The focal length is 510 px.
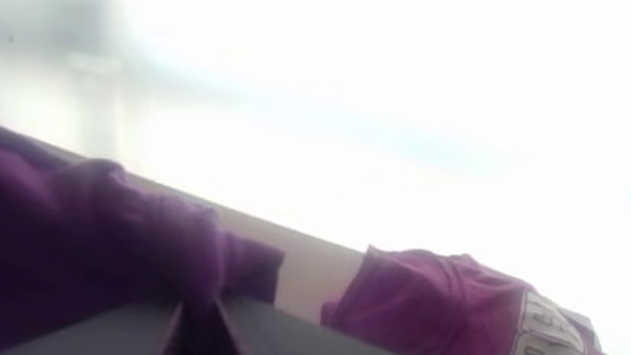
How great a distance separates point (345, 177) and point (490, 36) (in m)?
0.376

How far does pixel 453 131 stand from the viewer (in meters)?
0.835

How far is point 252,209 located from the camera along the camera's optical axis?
2.916 ft

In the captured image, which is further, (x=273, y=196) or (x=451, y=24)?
(x=273, y=196)

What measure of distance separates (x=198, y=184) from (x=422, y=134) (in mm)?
425

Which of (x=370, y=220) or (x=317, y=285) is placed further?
(x=370, y=220)

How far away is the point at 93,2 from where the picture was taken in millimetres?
986

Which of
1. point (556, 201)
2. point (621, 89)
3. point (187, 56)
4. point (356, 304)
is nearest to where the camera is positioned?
point (356, 304)

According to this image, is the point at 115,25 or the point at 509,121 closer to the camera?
the point at 509,121

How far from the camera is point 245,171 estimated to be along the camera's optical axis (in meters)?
1.007

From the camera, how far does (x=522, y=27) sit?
2.329ft

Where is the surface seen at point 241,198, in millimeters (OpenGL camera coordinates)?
(-136, -38, -921)

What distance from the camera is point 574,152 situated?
76.1 cm

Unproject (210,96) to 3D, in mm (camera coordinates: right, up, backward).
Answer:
(-208, 163, -989)

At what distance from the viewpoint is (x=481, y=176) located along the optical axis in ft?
2.780

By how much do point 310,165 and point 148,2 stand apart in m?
0.462

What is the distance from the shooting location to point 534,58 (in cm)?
72.6

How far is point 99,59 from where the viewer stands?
3.452ft

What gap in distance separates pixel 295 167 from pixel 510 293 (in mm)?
571

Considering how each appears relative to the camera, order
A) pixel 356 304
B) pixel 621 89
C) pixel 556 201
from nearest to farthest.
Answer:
pixel 356 304 < pixel 621 89 < pixel 556 201

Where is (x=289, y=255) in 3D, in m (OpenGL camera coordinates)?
(-0.039, -0.122, -0.790)

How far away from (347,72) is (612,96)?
0.455 m

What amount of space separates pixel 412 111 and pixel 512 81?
0.182 metres
